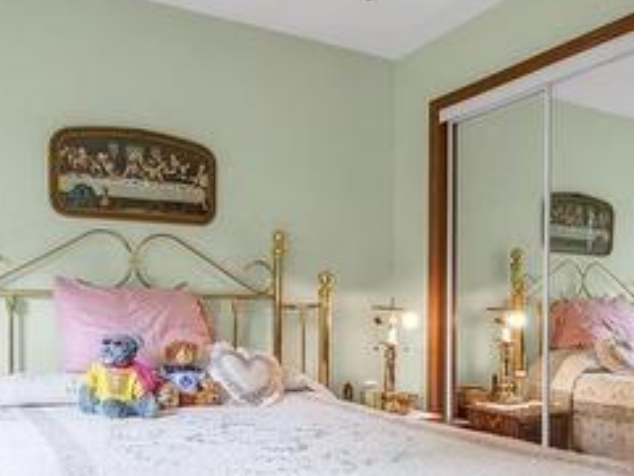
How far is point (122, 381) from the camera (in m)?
2.10
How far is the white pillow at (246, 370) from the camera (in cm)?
241.8
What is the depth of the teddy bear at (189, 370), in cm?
236.1
